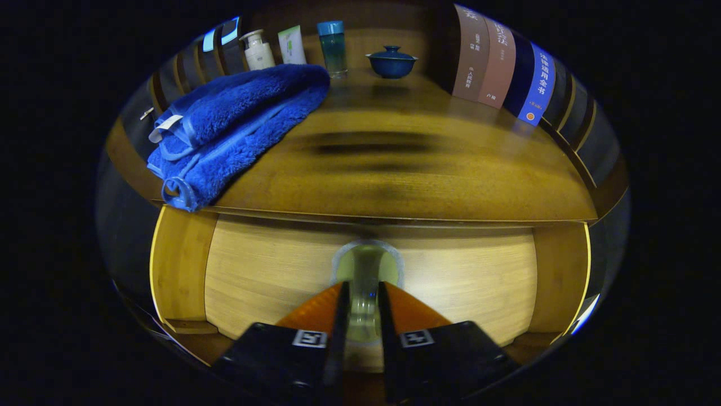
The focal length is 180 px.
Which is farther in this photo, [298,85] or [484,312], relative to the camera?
[484,312]

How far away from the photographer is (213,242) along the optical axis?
20.7 centimetres

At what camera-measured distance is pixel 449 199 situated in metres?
0.09

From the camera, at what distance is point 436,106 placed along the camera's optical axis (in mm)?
145

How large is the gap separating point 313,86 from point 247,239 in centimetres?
22.6

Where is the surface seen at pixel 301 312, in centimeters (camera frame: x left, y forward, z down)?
(3.7, 8.8, 6.8)

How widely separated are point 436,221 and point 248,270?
22.9 cm

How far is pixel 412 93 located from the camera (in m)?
0.16

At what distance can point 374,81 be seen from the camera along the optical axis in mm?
184

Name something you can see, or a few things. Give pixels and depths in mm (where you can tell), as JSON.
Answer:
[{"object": "lidded bowl", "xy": [391, 61]}, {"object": "countertop", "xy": [394, 168], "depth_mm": 104}, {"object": "towel", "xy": [236, 123], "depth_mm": 94}]

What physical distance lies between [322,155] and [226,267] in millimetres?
226

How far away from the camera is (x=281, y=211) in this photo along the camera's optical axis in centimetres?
9.1

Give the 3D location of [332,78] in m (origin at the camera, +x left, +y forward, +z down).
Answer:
(0.049, 0.202, -0.227)

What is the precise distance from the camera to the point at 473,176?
9.9cm

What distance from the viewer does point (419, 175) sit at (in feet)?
0.33

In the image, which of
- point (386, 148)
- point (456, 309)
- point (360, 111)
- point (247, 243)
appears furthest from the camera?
point (247, 243)

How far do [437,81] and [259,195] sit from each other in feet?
0.96

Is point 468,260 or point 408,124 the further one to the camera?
point 468,260
